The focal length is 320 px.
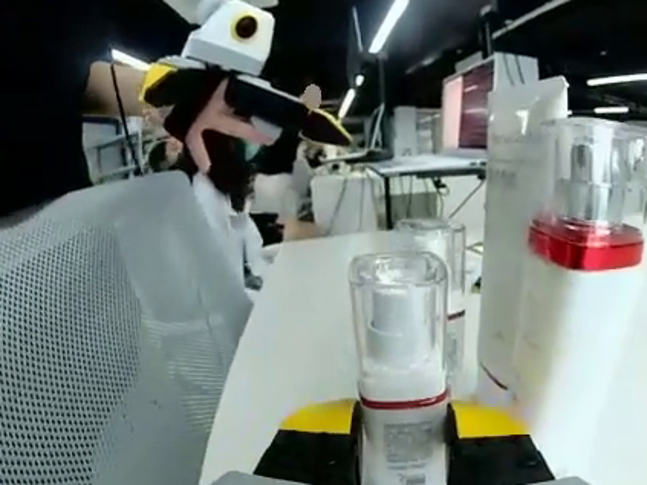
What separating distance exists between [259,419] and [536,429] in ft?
0.544

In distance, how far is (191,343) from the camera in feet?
0.890

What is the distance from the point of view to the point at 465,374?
201mm

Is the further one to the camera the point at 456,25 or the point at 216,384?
the point at 456,25

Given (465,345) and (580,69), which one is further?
(580,69)

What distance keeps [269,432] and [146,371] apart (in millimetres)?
125

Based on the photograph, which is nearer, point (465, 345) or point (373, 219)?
point (465, 345)

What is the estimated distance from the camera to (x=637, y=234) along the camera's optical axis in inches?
2.74

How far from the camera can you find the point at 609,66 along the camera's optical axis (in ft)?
9.796

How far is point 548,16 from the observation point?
2457 millimetres

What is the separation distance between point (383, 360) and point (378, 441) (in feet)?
0.100

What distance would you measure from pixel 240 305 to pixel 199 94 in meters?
0.230

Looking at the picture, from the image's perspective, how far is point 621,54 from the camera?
249.0 centimetres

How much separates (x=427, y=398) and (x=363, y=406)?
0.87 inches

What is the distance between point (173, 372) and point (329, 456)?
0.732 ft

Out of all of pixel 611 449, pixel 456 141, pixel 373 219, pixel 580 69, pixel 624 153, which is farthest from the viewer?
pixel 580 69

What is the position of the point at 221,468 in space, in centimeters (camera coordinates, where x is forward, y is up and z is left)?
(14.9, -12.8, 6.9)

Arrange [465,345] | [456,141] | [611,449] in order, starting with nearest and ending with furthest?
[611,449] → [465,345] → [456,141]

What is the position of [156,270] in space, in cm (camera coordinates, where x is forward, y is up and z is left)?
(28.0, -2.4, 16.2)

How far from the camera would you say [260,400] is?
8.22 inches

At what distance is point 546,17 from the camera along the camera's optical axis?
2.504 m

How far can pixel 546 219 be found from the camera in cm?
9.5

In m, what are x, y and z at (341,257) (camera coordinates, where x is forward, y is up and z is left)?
(0.500, -0.024, -0.028)
